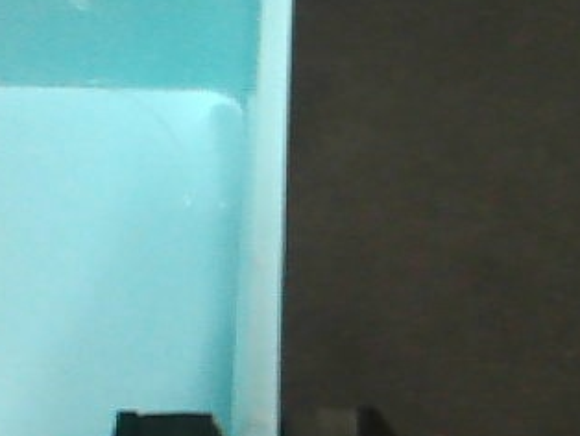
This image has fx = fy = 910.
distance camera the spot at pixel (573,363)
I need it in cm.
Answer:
Approximately 47.0 centimeters
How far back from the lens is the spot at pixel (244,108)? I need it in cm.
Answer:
Approximately 24.7 centimeters
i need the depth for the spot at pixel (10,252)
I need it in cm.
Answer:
Approximately 22.2 centimeters
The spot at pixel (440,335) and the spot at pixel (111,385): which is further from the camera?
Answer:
The spot at pixel (440,335)
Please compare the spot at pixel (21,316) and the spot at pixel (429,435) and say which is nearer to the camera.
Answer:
The spot at pixel (21,316)
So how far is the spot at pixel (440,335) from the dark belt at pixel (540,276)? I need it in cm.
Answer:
Approximately 6.8 centimeters
